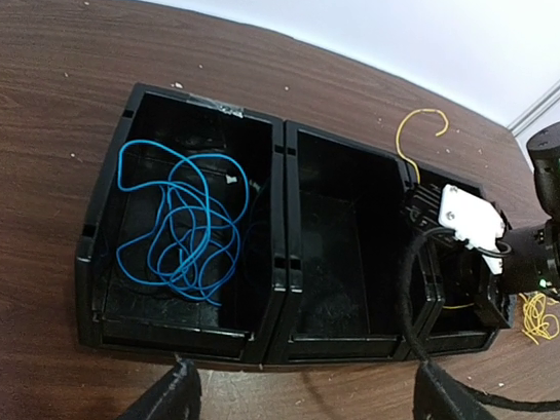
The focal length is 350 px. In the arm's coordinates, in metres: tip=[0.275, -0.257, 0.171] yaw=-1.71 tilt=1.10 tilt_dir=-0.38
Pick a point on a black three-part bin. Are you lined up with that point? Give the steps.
Black three-part bin: pixel (298, 290)
Where the gripper would land if lowered vertically: (207, 397)
Error right in the image: about 0.032 m
Error up in the image: about 0.064 m
Image right, in the arm's axes = (cos(yaw), sin(yaw)) = (cos(-1.71), sin(-1.71)) = (-0.139, -0.990)
Image up, in the arm's axes = (-sin(yaw), cos(yaw)) = (0.990, -0.139)
Move = error right * image right + error up * image up = 0.032 * (-0.139, -0.990) + 0.064 * (0.990, -0.139) = (0.059, -0.041) m
Target = tip + move = (0.275, -0.257) + (0.059, -0.041) = (0.334, -0.298) m
Distance to move = sqrt(0.059^2 + (-0.041)^2) = 0.072 m
Lined up (within 0.02 m)? 0.072 >= 0.02, so no
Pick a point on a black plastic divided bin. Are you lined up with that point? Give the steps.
Black plastic divided bin: pixel (111, 295)
Where the gripper would land if lowered vertically: (207, 397)
Error right in the image: about -0.080 m
Error up in the image: about 0.060 m
Image right, in the arm's axes = (cos(yaw), sin(yaw)) = (cos(-1.71), sin(-1.71)) = (-0.139, -0.990)
Image up, in the arm's axes = (-sin(yaw), cos(yaw)) = (0.990, -0.139)
Move = error right * image right + error up * image up = -0.080 * (-0.139, -0.990) + 0.060 * (0.990, -0.139) = (0.071, 0.071) m
Target = tip + move = (0.275, -0.257) + (0.071, 0.071) = (0.346, -0.186) m
Distance to move = sqrt(0.071^2 + 0.071^2) = 0.100 m
Lined up (within 0.02 m)? 0.100 >= 0.02, so no
